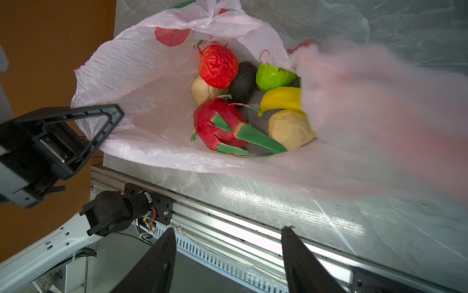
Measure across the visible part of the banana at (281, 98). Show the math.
True span ≈ 3.4 cm
Endpoints: (281, 87), (281, 108)
Apparent span = 108 − 87 = 21 px
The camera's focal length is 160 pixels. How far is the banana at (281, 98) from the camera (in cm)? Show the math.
Distance = focal length × true span / apparent span = 160 × 3.4 / 21 = 25.9 cm
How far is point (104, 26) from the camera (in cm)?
59.8
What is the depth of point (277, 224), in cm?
33.5
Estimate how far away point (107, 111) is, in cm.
18.3
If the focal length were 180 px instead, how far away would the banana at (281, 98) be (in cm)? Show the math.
Distance = focal length × true span / apparent span = 180 × 3.4 / 21 = 29.1 cm
